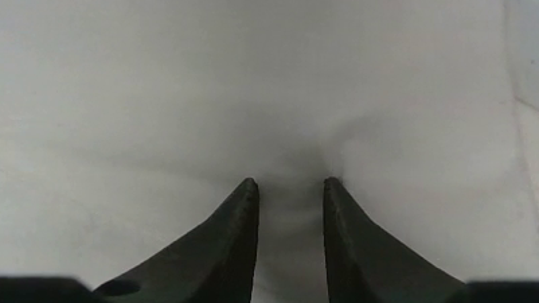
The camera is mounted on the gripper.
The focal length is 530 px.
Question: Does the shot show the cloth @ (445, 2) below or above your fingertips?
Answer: above

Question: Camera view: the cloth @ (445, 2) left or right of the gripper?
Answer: right

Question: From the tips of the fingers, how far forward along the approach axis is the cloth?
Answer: 3.4 cm

